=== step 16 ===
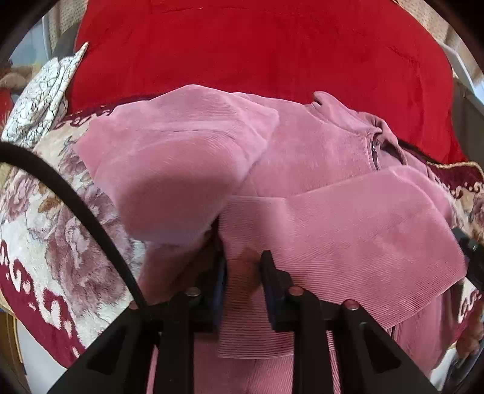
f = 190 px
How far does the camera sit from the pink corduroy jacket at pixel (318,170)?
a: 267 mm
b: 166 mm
b
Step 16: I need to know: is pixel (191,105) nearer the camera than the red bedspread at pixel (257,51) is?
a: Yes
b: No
a
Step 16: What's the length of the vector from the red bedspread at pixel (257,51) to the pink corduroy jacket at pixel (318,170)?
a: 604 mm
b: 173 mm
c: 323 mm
c
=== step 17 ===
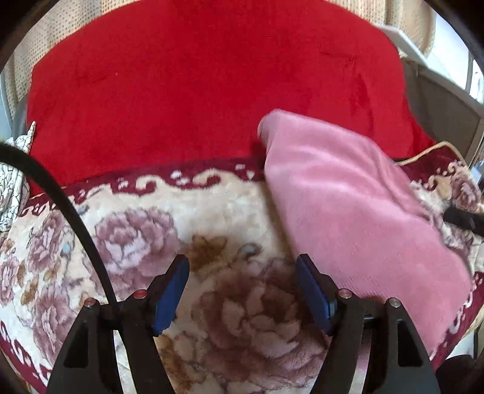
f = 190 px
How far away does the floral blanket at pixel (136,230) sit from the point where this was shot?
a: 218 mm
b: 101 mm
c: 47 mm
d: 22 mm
a
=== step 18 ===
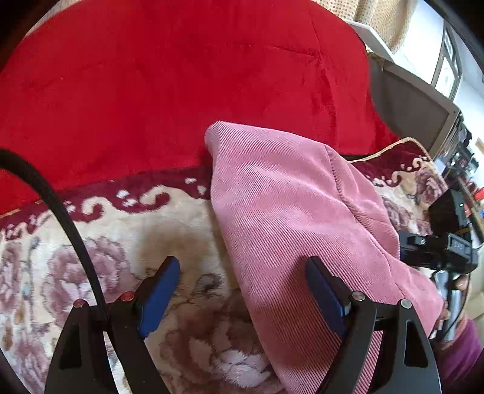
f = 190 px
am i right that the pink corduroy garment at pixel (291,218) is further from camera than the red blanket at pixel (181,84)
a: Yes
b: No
b
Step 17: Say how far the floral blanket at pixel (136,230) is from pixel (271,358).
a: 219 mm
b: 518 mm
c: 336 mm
a
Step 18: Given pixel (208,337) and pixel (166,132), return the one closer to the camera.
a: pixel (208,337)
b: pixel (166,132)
a
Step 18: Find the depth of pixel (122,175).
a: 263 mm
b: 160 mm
a
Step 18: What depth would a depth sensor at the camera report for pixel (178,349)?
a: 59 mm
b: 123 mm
b
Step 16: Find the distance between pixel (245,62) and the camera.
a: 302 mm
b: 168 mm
a
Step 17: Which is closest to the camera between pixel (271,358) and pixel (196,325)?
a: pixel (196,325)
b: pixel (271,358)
b
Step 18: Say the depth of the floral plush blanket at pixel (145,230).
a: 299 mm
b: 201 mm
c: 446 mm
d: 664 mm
b
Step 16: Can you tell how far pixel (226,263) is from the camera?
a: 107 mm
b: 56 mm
a
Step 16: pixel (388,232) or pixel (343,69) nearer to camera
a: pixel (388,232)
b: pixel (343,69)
a
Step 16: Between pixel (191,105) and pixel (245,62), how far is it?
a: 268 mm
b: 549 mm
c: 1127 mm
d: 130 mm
a
